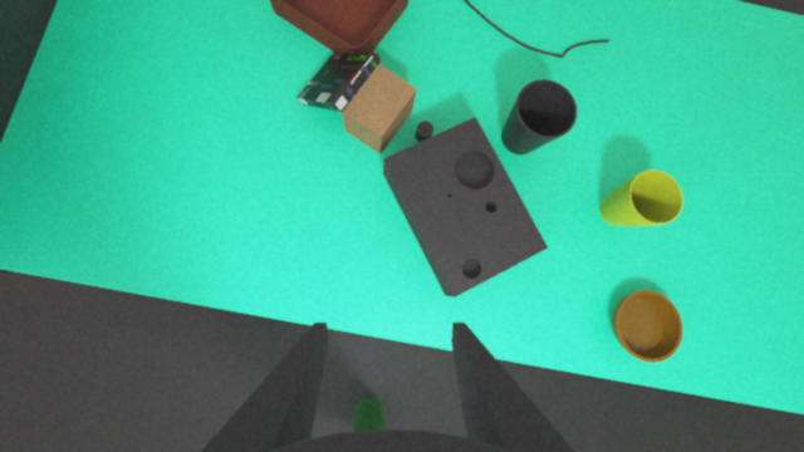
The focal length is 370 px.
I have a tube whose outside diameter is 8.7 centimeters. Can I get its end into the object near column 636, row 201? no
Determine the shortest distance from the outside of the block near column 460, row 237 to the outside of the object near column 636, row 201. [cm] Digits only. 10.6
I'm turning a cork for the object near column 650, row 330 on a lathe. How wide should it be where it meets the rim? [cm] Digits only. 7.8
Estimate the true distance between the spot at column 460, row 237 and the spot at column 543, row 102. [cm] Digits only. 20.9
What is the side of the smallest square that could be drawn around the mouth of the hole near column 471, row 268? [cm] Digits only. 2.3
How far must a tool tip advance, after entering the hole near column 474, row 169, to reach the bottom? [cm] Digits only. 1.5
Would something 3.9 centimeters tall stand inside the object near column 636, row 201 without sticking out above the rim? yes
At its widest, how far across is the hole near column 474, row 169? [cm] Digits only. 4.8
